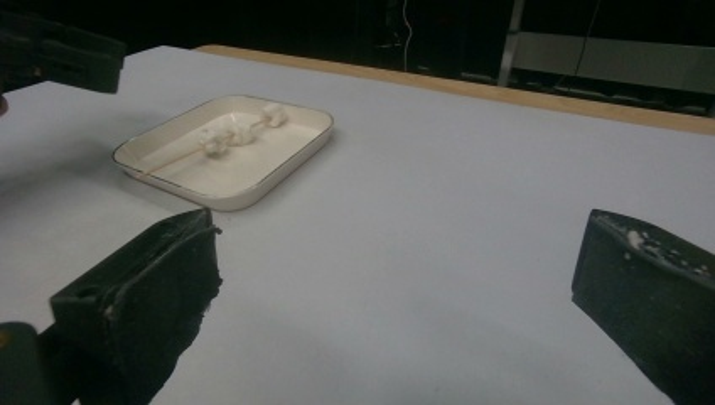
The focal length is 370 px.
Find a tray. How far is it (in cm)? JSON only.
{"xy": [253, 191], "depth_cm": 25.6}
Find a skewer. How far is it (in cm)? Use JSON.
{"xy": [228, 134], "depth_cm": 35.5}
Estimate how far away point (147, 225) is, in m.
0.257
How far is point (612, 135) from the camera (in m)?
0.330
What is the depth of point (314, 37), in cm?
159.4
